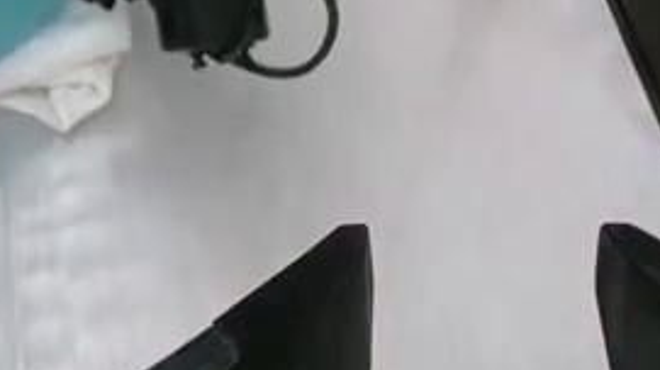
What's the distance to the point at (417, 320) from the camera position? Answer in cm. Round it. approx. 54 cm
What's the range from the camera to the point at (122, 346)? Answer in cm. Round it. approx. 51 cm
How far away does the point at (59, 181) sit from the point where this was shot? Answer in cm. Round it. approx. 56 cm
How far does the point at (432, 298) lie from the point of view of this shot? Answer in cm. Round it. approx. 55 cm
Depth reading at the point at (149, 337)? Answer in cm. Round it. approx. 52 cm
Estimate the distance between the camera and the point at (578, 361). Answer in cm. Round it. approx. 54 cm
